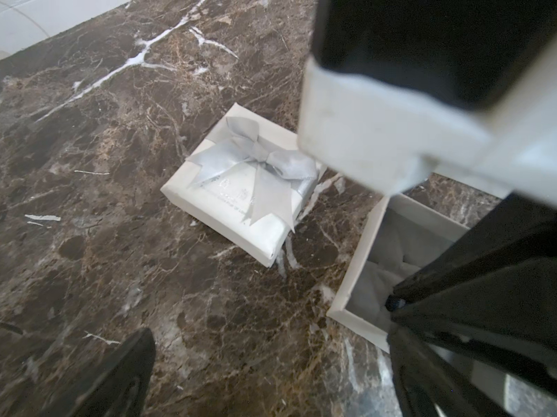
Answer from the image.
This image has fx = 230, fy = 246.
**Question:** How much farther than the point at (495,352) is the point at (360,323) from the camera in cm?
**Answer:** 2.7cm

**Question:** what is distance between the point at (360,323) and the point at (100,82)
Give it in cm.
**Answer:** 28.1cm

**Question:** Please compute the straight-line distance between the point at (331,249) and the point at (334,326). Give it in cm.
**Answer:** 4.3cm

